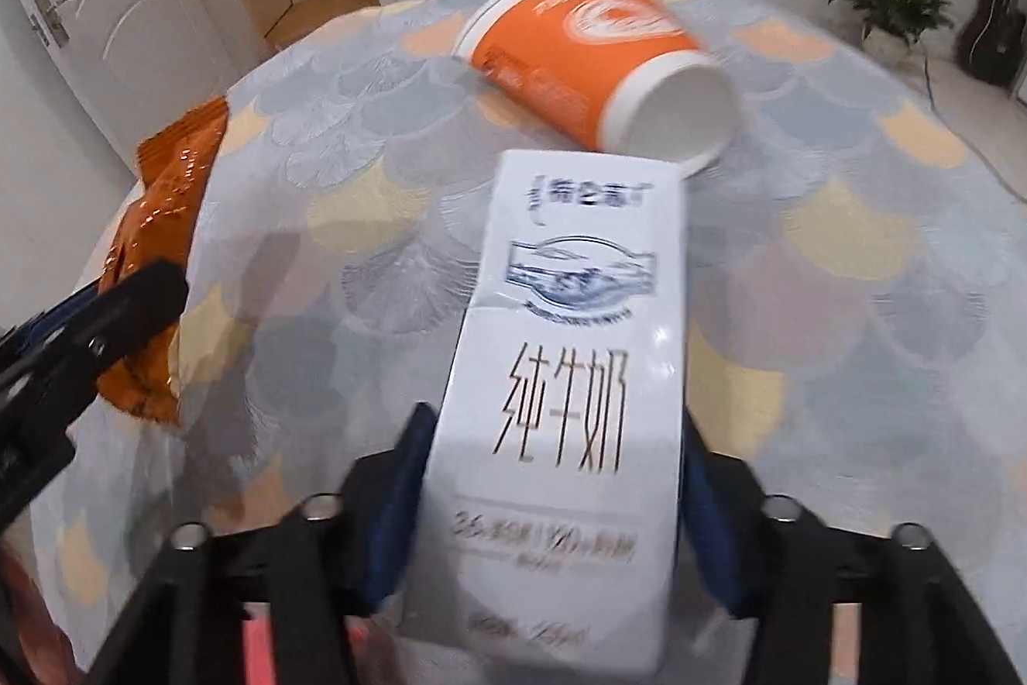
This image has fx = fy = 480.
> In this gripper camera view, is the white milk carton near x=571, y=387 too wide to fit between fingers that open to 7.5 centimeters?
no
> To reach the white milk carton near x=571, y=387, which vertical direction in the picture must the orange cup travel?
down
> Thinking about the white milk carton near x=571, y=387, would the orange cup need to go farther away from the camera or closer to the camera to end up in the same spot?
closer
